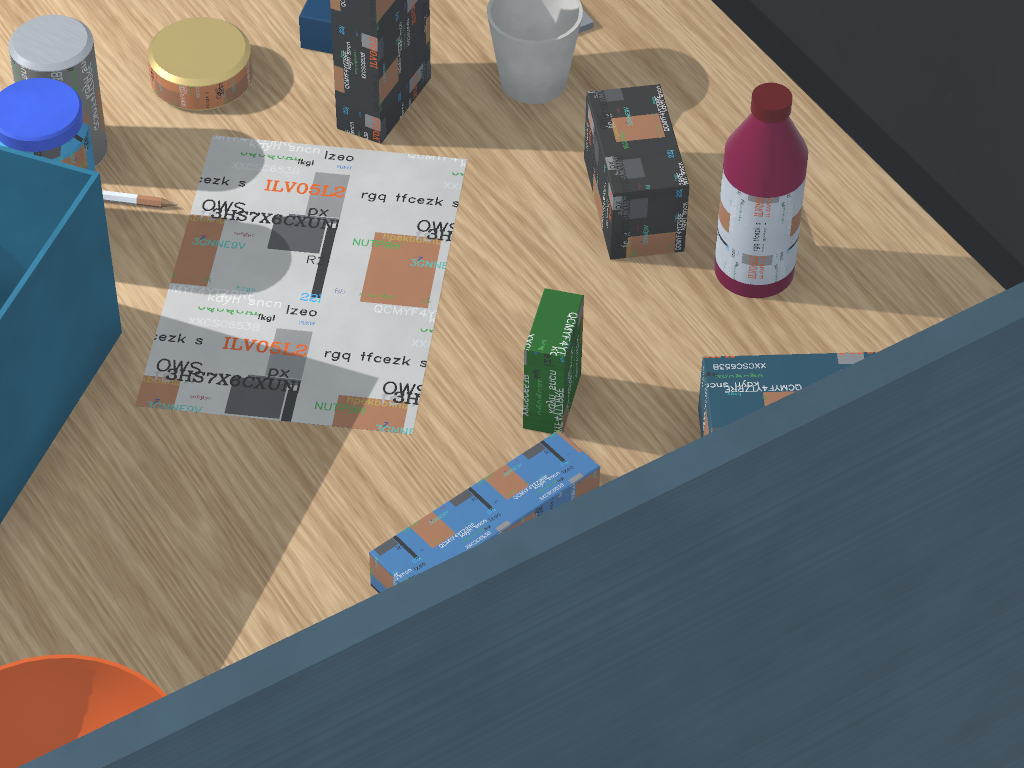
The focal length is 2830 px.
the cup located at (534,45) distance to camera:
7.5 ft.
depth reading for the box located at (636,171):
7.2 ft.
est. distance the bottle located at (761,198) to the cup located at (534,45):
0.9 ft.
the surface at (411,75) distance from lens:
7.6 ft.
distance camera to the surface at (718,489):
4.6 ft.
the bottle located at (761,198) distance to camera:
6.9 ft.
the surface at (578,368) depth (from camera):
7.0 ft.
